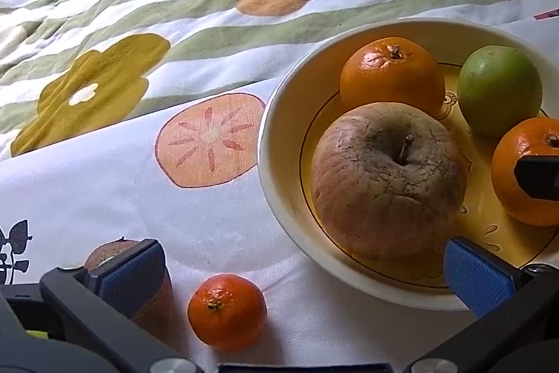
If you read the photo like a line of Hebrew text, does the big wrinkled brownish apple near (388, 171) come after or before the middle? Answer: before
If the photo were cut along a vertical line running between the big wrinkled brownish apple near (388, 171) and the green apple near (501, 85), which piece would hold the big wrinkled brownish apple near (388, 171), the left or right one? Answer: left
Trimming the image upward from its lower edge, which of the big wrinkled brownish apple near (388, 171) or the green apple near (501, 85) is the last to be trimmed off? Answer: the green apple
